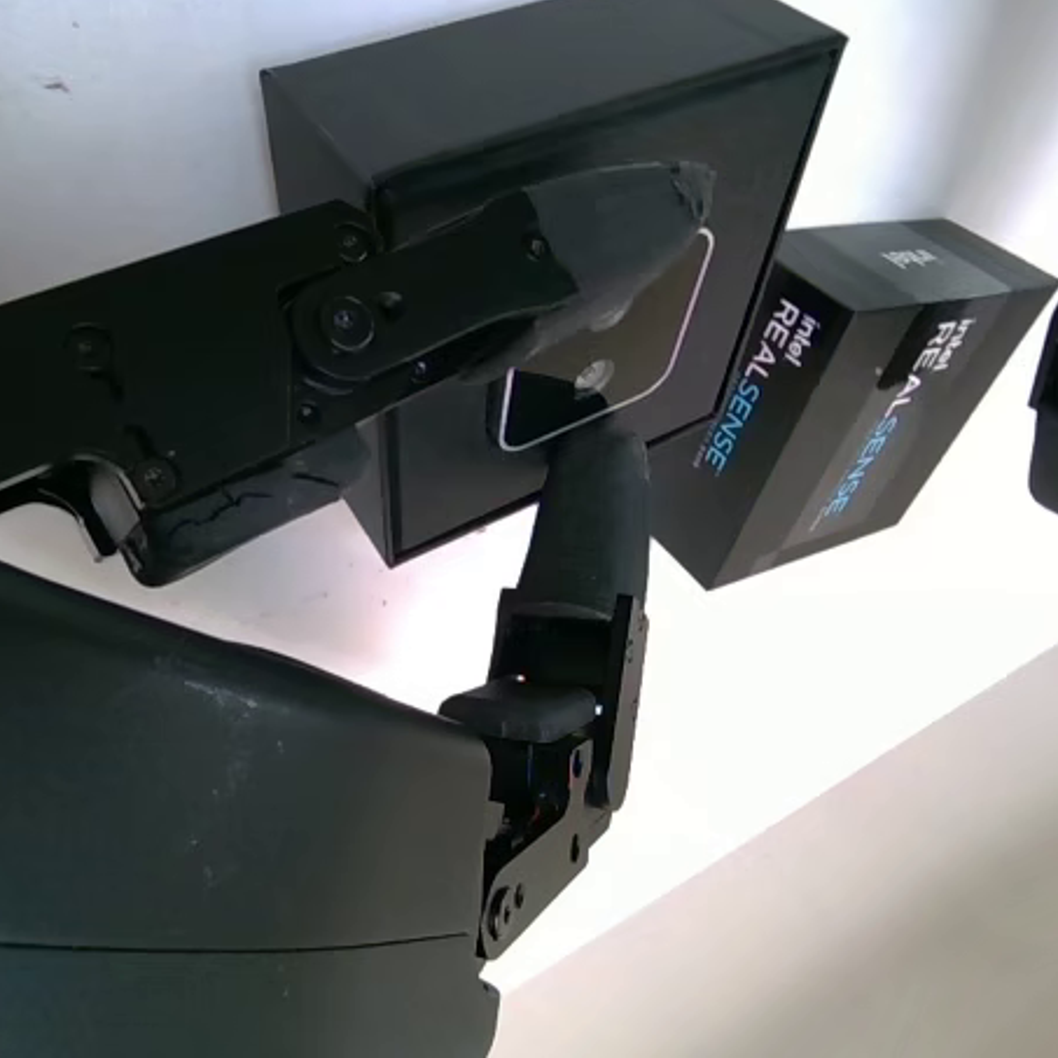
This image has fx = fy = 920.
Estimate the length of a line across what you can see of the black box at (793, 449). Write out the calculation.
Actual span ≈ 12.5 cm
Edges: (704, 582), (947, 222)
Apparent span = √((947 - 704)² + (582 - 222)²) = 434 px
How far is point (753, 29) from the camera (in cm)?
15.2
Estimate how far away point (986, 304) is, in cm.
23.6
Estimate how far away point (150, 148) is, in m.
0.148
